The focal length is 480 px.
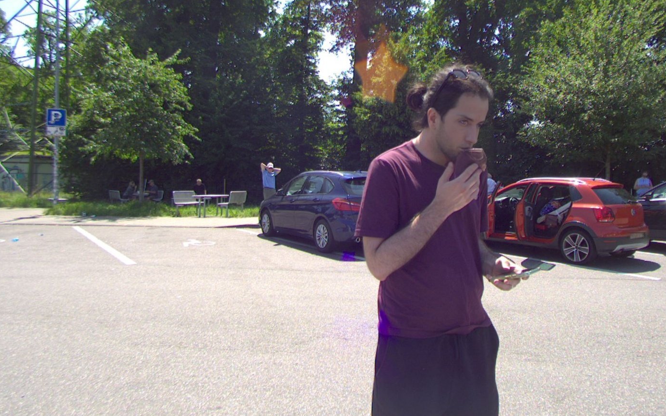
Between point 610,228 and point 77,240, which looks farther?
point 77,240

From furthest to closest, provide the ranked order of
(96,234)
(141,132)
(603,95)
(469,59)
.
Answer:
(141,132)
(603,95)
(96,234)
(469,59)

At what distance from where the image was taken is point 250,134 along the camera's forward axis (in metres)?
27.1

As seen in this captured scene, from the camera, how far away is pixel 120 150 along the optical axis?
18050 millimetres

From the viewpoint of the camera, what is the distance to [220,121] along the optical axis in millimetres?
25975

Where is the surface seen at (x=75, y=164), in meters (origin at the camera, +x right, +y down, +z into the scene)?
(-16.37, -2.73, 30.62)

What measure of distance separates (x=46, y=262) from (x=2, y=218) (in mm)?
9447

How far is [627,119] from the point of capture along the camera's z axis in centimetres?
1591

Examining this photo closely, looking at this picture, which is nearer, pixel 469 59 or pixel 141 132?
pixel 469 59

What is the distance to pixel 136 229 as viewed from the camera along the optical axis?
508 inches

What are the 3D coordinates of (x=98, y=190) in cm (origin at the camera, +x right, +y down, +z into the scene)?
(-1499, -116, 3079)

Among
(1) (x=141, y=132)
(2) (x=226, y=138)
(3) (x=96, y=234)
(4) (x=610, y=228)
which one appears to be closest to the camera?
(4) (x=610, y=228)

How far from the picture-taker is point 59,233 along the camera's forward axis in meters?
12.1

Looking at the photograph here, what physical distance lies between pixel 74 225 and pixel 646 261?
46.3 ft

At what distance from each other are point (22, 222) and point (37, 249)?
6095 mm

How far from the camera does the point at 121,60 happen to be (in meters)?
17.8

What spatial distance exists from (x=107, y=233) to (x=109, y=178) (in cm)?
2053

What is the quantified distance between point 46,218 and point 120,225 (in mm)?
3668

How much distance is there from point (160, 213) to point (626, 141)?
16736mm

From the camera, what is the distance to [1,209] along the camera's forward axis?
19.1 metres

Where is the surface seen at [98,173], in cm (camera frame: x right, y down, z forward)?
(-1507, -221, 3092)

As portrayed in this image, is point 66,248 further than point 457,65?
Yes

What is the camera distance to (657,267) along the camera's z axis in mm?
7805
